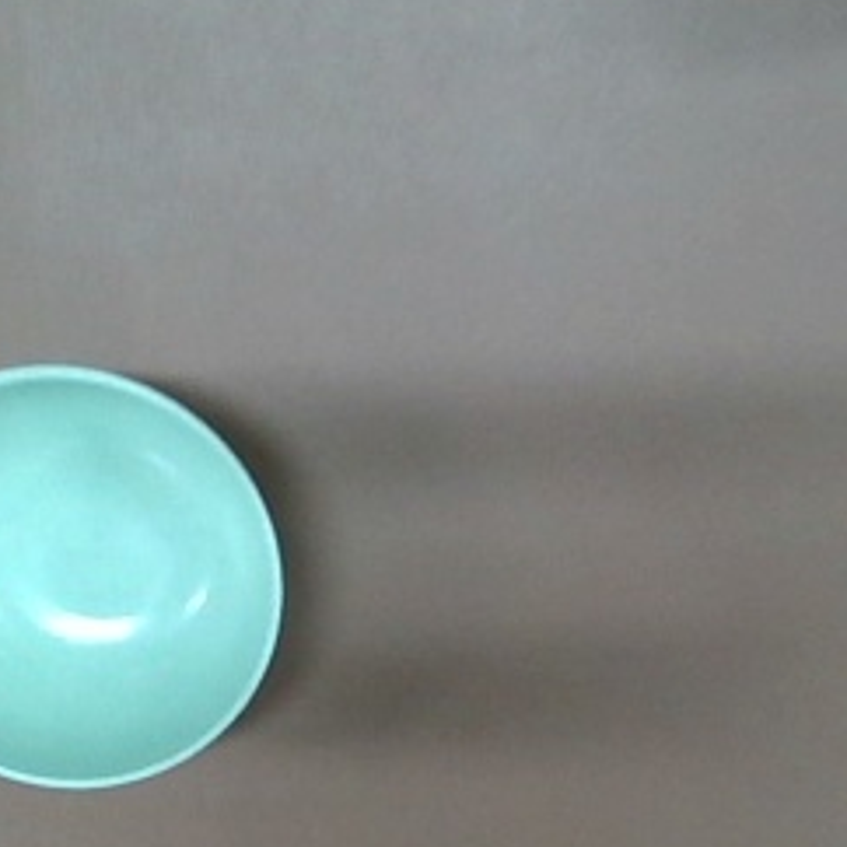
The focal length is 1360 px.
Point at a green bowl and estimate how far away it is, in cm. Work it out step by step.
Location: (64, 586)
Edge pixels: (64, 369), (64, 785)
Size in the image = 785 - 369 = 416 px
Actual size: about 13.7 cm
Distance = focal length * actual size / size in the image = 1360 * 13.7 / 416 = 44.8 cm
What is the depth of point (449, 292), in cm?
44.7
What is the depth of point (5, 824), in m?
0.503
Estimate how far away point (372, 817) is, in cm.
49.9
